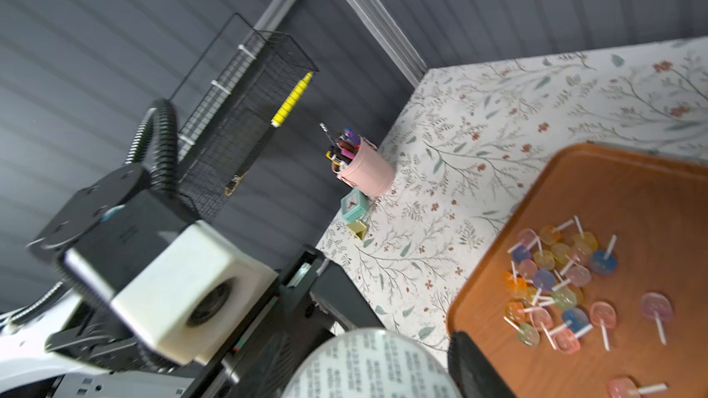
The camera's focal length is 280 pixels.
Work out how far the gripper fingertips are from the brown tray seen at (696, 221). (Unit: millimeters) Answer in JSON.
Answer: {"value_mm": 355}
